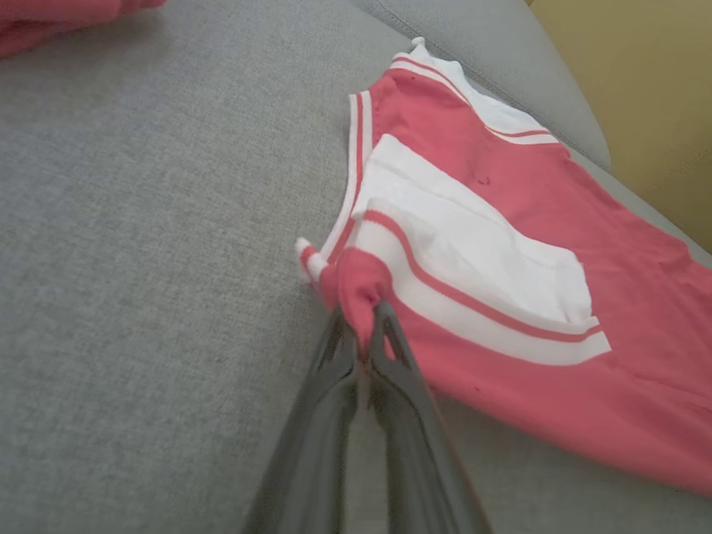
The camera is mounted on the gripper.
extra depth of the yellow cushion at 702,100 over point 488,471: 48 centimeters
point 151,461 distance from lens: 10 centimeters
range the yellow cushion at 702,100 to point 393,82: 72 centimeters
